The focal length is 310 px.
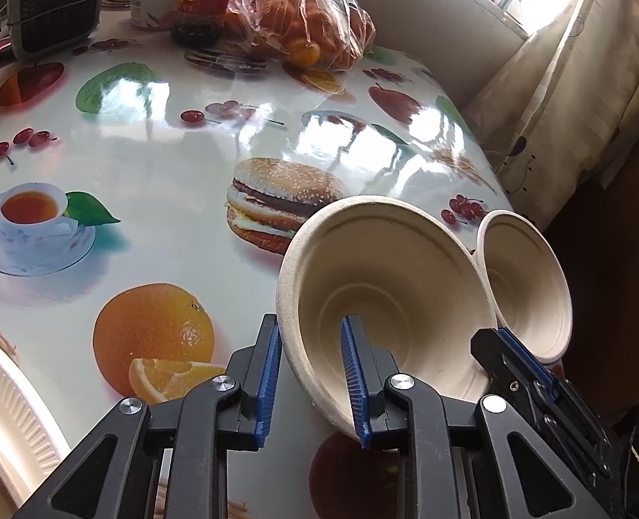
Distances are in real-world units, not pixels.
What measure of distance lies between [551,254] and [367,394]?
25.7 cm

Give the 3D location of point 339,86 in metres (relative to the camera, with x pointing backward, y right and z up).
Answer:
(-0.324, 0.025, 0.204)

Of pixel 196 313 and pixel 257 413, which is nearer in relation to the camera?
pixel 257 413

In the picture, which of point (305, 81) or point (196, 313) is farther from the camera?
point (305, 81)

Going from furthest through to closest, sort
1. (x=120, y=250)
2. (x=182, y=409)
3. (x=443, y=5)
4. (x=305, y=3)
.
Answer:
1. (x=443, y=5)
2. (x=305, y=3)
3. (x=120, y=250)
4. (x=182, y=409)

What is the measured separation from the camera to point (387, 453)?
5.98 inches

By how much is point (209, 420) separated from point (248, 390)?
1.6 cm

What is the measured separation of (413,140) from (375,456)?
310 mm

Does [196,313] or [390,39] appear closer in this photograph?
[196,313]

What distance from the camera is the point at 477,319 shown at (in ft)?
0.533

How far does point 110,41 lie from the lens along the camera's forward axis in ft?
0.736

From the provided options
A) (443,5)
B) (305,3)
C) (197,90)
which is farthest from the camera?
(443,5)

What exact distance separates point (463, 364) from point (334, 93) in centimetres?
29.8

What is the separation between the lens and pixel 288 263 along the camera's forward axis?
0.128 m

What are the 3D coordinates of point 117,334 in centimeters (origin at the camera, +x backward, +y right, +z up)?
(-12.7, -10.1, -3.9)

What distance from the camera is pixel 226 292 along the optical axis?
162 mm

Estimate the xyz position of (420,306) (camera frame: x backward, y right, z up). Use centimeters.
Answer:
(-18.6, 6.4, -3.0)

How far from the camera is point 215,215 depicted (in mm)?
182

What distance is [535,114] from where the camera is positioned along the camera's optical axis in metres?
0.379

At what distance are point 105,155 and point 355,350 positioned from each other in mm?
202

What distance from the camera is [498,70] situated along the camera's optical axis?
528 millimetres

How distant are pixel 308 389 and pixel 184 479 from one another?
6.6 cm

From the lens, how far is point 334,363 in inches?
6.47
